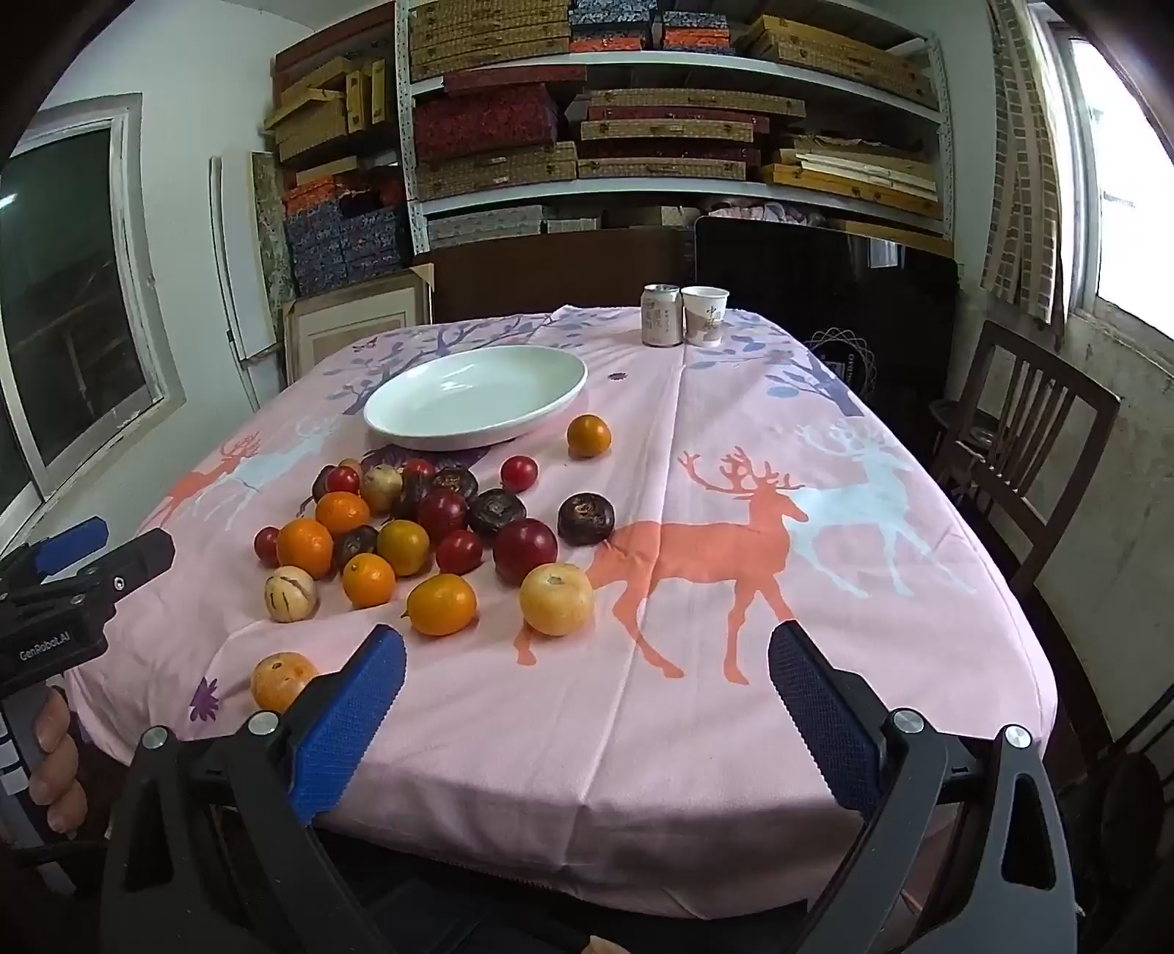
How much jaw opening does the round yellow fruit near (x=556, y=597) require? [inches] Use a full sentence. The breadth of the round yellow fruit near (x=556, y=597) is about 1.6 inches.
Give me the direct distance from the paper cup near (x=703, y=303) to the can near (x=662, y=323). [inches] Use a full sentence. The distance separating the paper cup near (x=703, y=303) and the can near (x=662, y=323) is roughly 2.8 inches.
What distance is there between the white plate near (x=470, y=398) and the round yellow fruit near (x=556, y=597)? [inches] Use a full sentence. The distance from the white plate near (x=470, y=398) to the round yellow fruit near (x=556, y=597) is 14.0 inches.
